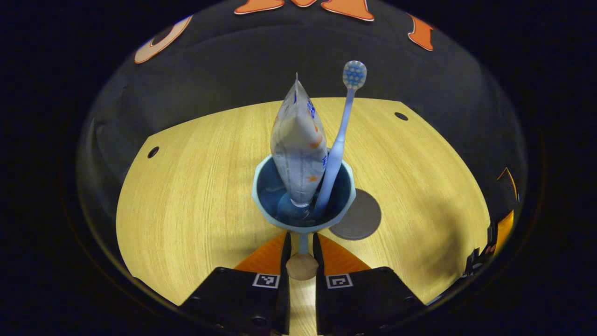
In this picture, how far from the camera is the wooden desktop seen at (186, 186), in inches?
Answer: around 10.4 in
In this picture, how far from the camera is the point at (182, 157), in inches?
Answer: around 12.6 in
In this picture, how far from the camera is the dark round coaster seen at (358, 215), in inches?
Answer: around 9.2 in
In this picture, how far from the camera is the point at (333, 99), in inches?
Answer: around 18.4 in
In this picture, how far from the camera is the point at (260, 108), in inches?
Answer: around 17.9 in
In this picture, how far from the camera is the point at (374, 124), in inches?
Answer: around 16.1 in
